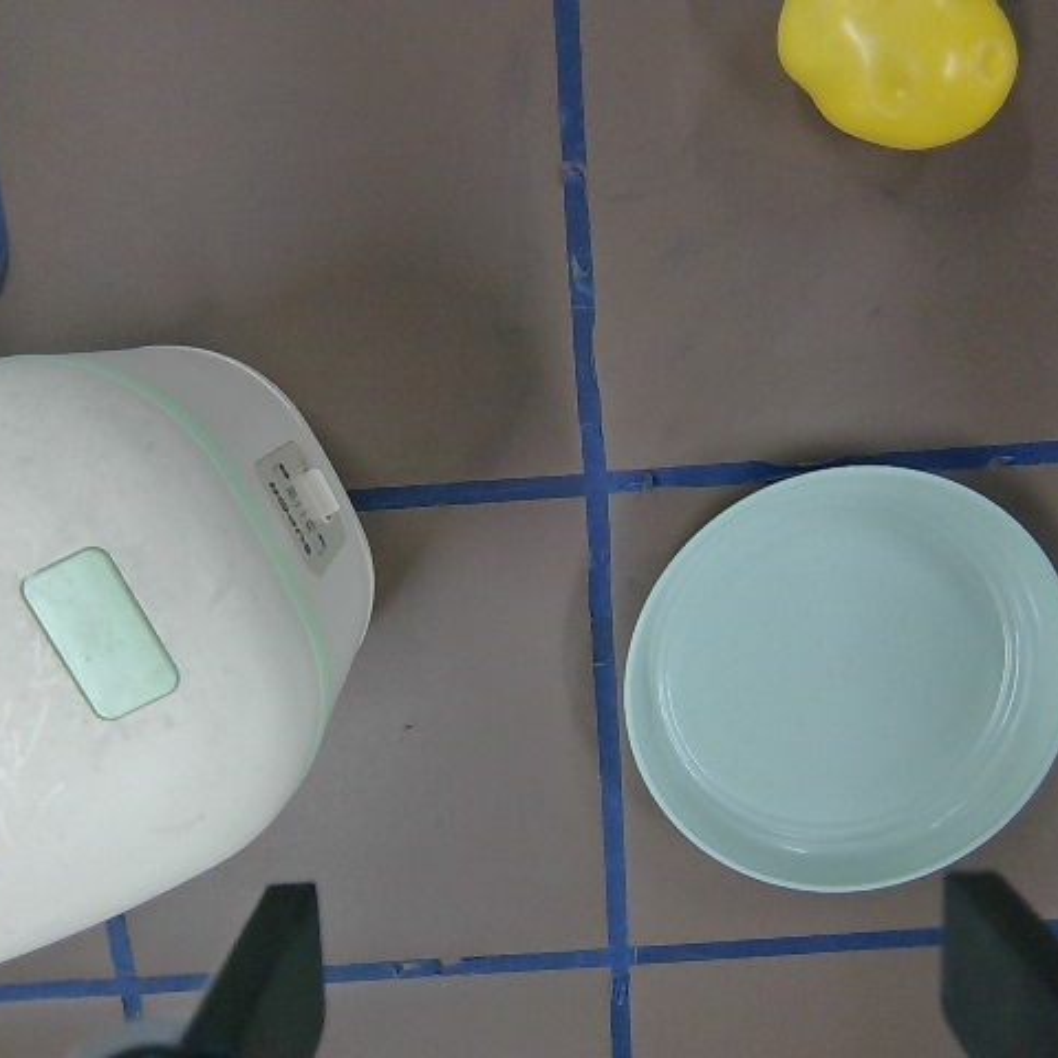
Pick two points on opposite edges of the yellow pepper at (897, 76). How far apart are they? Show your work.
Physical size: about 8.5 cm
Edges: (787, 76), (1017, 76)
Apparent size = 1017 - 787 = 230 px
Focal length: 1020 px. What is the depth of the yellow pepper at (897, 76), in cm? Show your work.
Distance = focal length * physical size / apparent size = 1020 * 8.5 / 230 = 37.7 cm
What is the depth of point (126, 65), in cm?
41.6
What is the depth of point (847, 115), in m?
0.396
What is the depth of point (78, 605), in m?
0.273
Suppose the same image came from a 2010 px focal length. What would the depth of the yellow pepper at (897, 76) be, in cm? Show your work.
Distance = focal length * physical size / apparent size = 2010 * 8.5 / 230 = 74.3 cm
